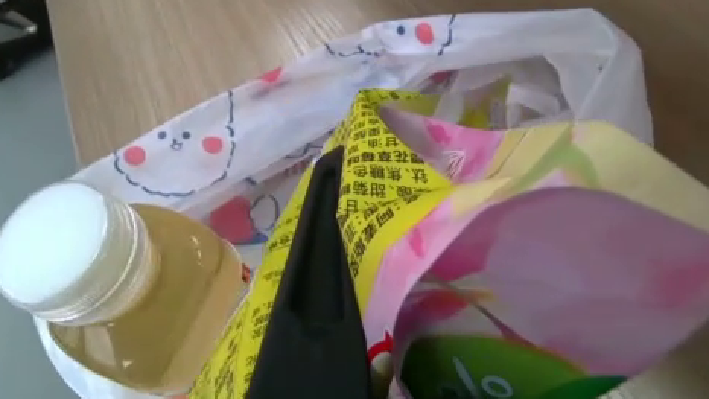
Operator: Give me the range from the camera to point (78, 302). Answer in centimetres. Roughly is fine. Just the number.
Robot: 13
Operator: Camera-to-point (280, 169) range (centimetres)? Roughly is fine. Just the number.
Robot: 32
Operator: Check if point (650, 386) is closer to camera than point (29, 49). True or false?
Robot: true
Operator: What's the distance to point (107, 9) from the camera position (centimetres)? Roughly is fine. Just the number.
Robot: 47
Operator: i need the depth for point (32, 133)
Answer in centimetres. Roughly is fine. Just the number.
Robot: 139
Operator: Work out how far point (642, 17) is from the camera's viewpoint. Answer in centimetres. Roughly is fine. Just the number.
Robot: 38
Operator: How far would I have to move to get from point (32, 133) to point (280, 169) in a straight line (centimetres)? Roughly is fine. Just the number.
Robot: 141
